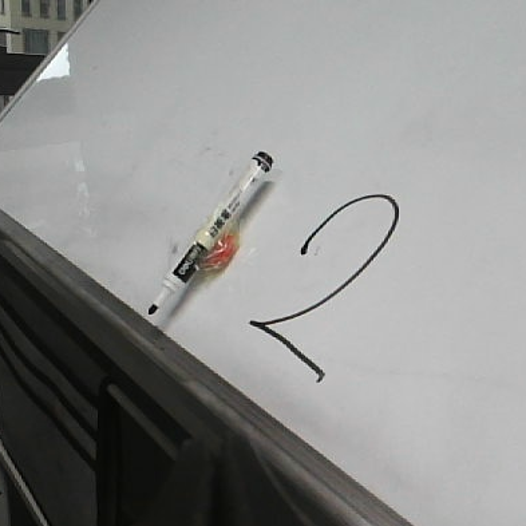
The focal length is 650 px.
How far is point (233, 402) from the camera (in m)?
0.38
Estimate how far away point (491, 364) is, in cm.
29.9
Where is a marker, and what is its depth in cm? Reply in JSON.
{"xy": [228, 208], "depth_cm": 45.2}
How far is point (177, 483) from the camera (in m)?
0.09
